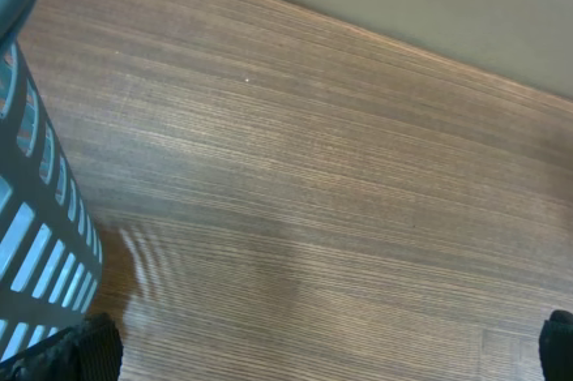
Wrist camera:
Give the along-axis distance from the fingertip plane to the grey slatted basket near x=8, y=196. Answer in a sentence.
Projected onto the approach axis, the distance from the fingertips to the grey slatted basket comes to 4.7 centimetres.
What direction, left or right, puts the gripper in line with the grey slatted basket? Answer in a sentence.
In the photo, the grey slatted basket is found to the left of the gripper.
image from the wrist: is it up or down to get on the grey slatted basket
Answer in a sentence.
In the wrist camera frame, the gripper points at the grey slatted basket by going up.
